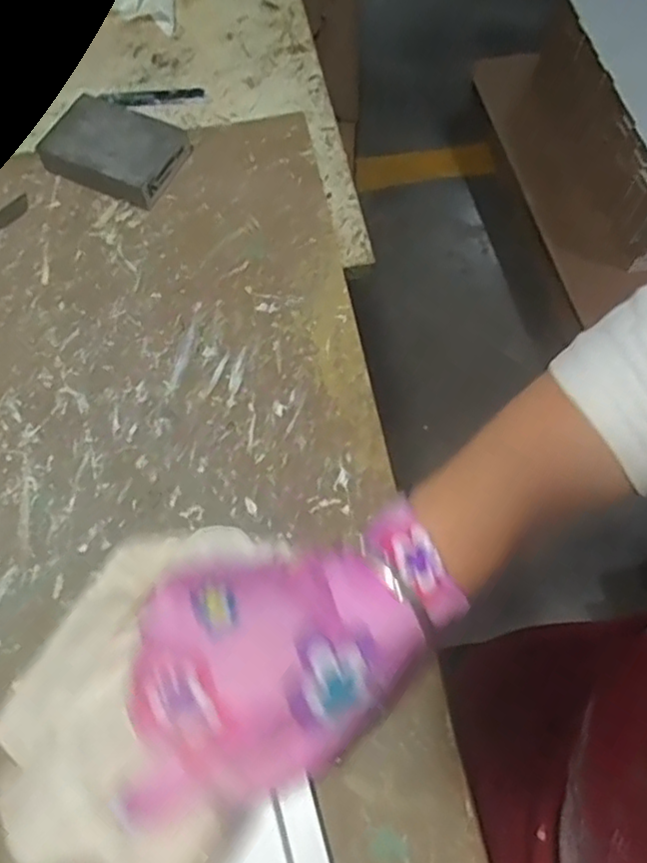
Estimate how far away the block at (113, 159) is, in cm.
52.9
